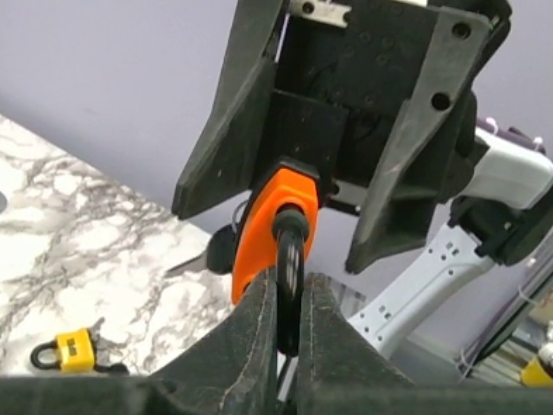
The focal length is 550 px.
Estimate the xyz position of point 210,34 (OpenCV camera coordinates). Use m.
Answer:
(-0.099, -0.261, 0.845)

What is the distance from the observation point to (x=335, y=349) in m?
0.090

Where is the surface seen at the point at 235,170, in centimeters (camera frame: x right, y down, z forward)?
(-1.7, -1.5, 23.4)

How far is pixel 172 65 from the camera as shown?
0.884 m

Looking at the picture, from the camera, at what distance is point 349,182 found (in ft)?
0.860

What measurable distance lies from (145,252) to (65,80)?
333 mm

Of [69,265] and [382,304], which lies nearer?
[382,304]

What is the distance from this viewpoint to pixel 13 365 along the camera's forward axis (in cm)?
62.7

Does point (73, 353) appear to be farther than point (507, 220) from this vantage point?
Yes

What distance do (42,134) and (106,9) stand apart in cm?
27.0

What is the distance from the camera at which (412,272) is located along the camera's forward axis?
2.021 feet

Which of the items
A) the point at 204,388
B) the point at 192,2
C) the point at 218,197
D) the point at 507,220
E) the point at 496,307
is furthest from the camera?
the point at 496,307

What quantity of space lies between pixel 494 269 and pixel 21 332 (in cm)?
68.4

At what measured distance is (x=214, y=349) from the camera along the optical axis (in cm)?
9.2

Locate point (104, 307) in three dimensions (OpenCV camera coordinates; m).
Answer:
(-0.225, 0.132, 0.742)

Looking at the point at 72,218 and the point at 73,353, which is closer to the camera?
the point at 73,353

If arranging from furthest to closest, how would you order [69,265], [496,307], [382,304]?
1. [496,307]
2. [69,265]
3. [382,304]

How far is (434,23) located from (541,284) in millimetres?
724

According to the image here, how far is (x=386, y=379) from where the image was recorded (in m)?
0.078

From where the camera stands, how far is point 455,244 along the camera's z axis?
598 millimetres

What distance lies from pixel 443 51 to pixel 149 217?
76.1cm

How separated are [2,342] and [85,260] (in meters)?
0.173

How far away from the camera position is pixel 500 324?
0.887 meters
